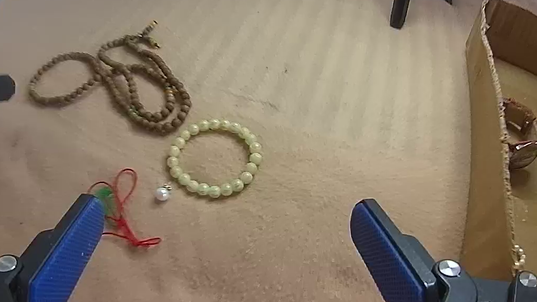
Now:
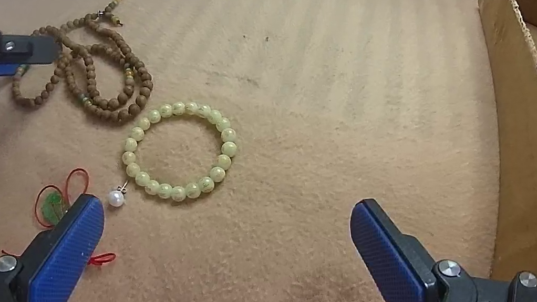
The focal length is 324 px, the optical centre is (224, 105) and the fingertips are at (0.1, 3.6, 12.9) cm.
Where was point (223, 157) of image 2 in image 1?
[251, 164]
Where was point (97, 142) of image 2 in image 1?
[143, 148]
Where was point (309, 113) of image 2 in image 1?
[318, 134]
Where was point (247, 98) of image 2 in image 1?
[268, 119]
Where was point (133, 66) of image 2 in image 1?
[173, 85]
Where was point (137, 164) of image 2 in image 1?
[179, 167]
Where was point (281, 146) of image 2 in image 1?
[296, 158]
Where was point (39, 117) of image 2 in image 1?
[84, 123]
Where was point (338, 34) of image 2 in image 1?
[345, 69]
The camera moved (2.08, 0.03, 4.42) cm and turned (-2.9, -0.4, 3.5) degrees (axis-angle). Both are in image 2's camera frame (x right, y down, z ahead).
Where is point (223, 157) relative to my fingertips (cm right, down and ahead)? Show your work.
Same point in image 1: (251, 164)
Lens distortion: small
Corrected for the turn = (251, 164) rotated by (2.9, 0.4, -3.5) degrees = (256, 145)
Parallax in x = 256 - 223 = 33 px
Pixels from centre = 256 - 224 = 32 px
Depth = (focal length * move right - pixels from centre * move ahead) / parallax = (324 * 2.08 - 32 * 4.42) / 33 = (673.92 - 141.44) / 33 = 532.48 / 33 = 16.1 cm
Right of the camera = (x - centre x) * depth / focal length = (223 - 224) * 16.1 / 324 = 0.0 cm
Down from the camera = (y - centre y) * depth / focal length = (157 - 105) * 16.1 / 324 = 2.6 cm
From the fingertips = (right, down, depth) - fingertips = (0.0, 2.6, 16.1) - (0.1, 3.6, 12.9) = (-0.1, -1.0, 3.2) cm
Between the fingers? no
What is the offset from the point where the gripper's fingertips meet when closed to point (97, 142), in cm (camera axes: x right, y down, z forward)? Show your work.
Same point in image 1: (143, 148)
Lens distortion: too large to triangulate
Estimated depth ~ 18.3 cm
Right of the camera ~ -7.6 cm
Down from the camera ~ 2.2 cm
From the fingertips = (right, down, depth) - fingertips = (-7.6, 2.2, 18.3) - (0.1, 3.6, 12.9) = (-7.7, -1.4, 5.4) cm
Between the fingers? no
